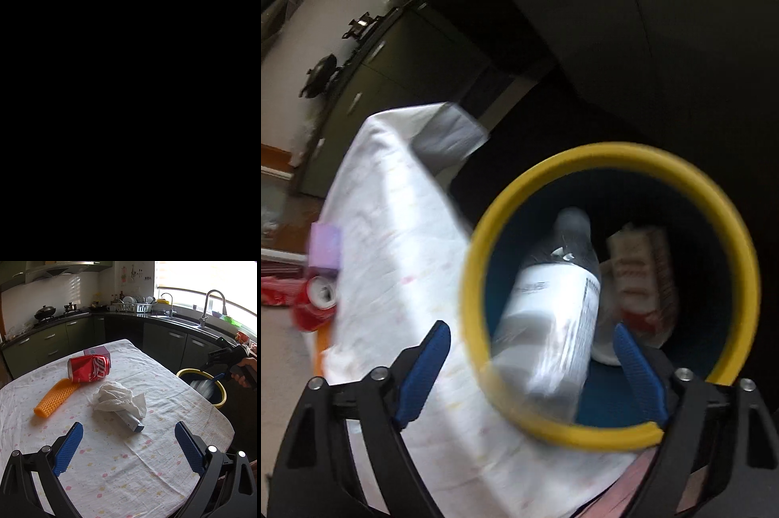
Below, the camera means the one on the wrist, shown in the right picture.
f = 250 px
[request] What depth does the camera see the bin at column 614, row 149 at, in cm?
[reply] Roughly 15.3 cm from the viewpoint.
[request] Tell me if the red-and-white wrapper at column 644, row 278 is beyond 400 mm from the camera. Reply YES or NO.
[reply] NO
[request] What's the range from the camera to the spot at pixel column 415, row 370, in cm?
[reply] Approximately 7.6 cm.
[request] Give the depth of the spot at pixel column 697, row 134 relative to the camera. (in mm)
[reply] Somewhere near 430 mm.
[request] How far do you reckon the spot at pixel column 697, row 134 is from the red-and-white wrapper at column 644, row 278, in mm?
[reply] Approximately 501 mm.
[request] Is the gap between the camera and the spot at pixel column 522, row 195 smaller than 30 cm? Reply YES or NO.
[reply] YES
